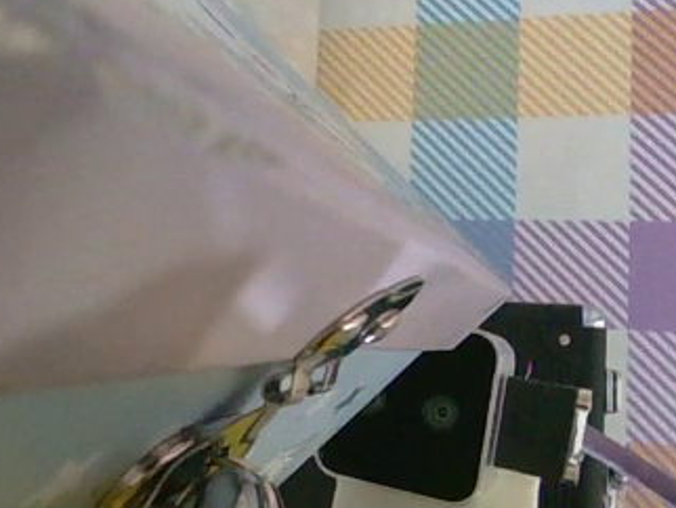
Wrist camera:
<question>Tell me the depth offset from the spot at x=385, y=462 to the spot at x=620, y=53.
A) 105.8 cm B) 25.0 cm C) 51.4 cm D) 217.5 cm</question>
<answer>C</answer>
<question>Depth of the spot at x=351, y=30 minus depth of the spot at x=297, y=1?
A) 29.6 cm B) 13.6 cm</question>
<answer>B</answer>
<question>Tell me how far it is between the spot at x=620, y=53 and the spot at x=303, y=45.
A) 12.4 cm B) 58.6 cm C) 5.7 cm D) 27.0 cm</question>
<answer>D</answer>
<question>Tell me the distance from the viewpoint to the spot at x=502, y=320.
A) 26.7 cm B) 53.2 cm C) 13.4 cm</question>
<answer>B</answer>
<question>What distance is the spot at x=427, y=45 from the camera at?
A) 39.5 cm B) 75.3 cm</question>
<answer>B</answer>
<question>distance camera the spot at x=303, y=45
A) 65.0 cm B) 110.6 cm</question>
<answer>A</answer>
<question>Find the real distance, not the image one, between the spot at x=297, y=1 and the spot at x=385, y=462.
A) 48.9 cm B) 24.6 cm</question>
<answer>A</answer>
